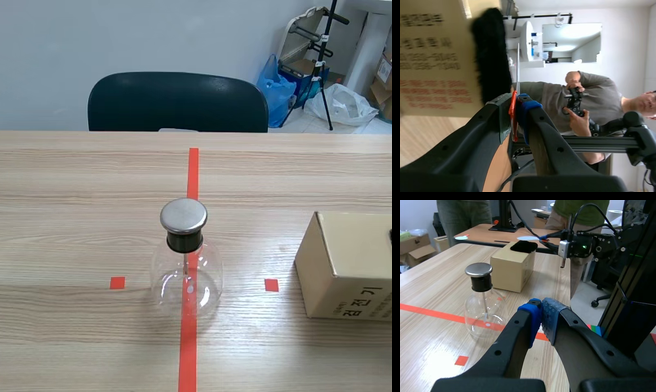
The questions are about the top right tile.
(1) Tell me whether pixel 448,109 is closer to the camera than pixel 608,178. Reply YES or NO.
Solution: NO
(2) Would you say pixel 597,49 sits under 95 centimetres away from the camera? Reply YES or NO.
Solution: NO
(3) Of the two, pixel 633,9 and pixel 483,36, which is closest to the camera?
Solution: It looks like pixel 483,36 is nearer.
(4) How much distance separates the camera from pixel 590,62 in cm?
Solution: 232 centimetres.
(5) How long would a straight line from pixel 483,36 to pixel 629,45 be in cm?
Solution: roughly 262 centimetres
(6) i need the depth for pixel 629,45
Give it in cm.
Solution: That's 219 centimetres.
(7) distance pixel 597,49 and pixel 448,109
Give it in cm.
Solution: About 251 centimetres.
